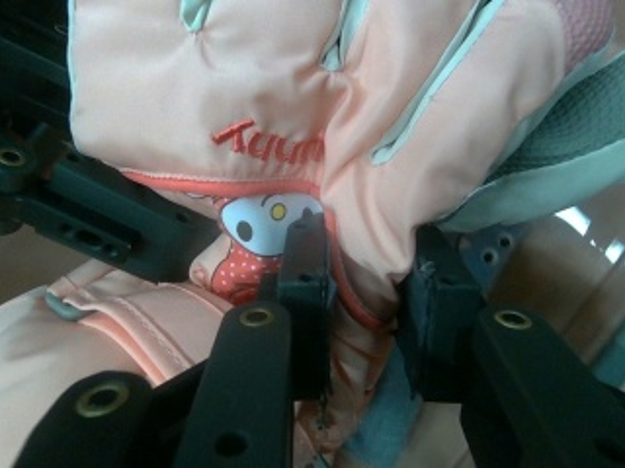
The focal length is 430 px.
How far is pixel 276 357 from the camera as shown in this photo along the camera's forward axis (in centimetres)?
6.1

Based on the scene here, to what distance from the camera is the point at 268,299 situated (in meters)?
0.082

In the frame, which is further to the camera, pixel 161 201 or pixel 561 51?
pixel 161 201

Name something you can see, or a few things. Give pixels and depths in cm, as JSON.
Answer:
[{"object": "glove", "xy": [295, 88], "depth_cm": 8.2}]

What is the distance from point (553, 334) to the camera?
0.219 ft

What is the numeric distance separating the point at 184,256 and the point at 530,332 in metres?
0.071

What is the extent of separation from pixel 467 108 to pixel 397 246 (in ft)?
0.098

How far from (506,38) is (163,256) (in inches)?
3.27

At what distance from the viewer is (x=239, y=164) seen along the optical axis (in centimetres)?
9.9

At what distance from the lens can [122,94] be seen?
0.094 metres

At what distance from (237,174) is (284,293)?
37 millimetres

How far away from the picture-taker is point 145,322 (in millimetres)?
87

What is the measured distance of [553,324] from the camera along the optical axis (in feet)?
0.482

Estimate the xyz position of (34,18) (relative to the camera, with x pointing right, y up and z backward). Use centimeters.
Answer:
(-8.1, 6.3, -12.3)

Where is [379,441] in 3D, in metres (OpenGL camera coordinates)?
(0.023, -0.069, -0.140)

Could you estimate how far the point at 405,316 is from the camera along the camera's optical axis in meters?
0.089
